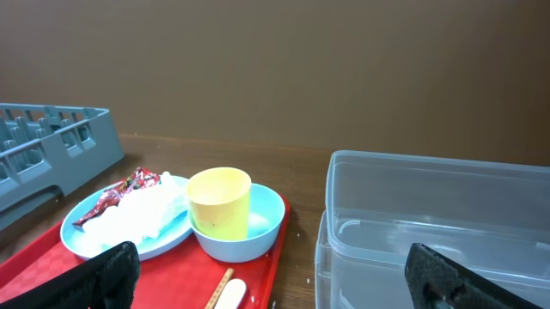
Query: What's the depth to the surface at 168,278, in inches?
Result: 12.2 in
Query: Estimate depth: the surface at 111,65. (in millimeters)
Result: 645 mm
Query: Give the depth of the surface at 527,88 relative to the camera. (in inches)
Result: 19.8 in
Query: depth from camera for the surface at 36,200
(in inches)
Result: 16.5 in
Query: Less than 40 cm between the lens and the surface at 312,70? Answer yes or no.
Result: no
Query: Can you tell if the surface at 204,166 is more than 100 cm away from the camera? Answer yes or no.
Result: no
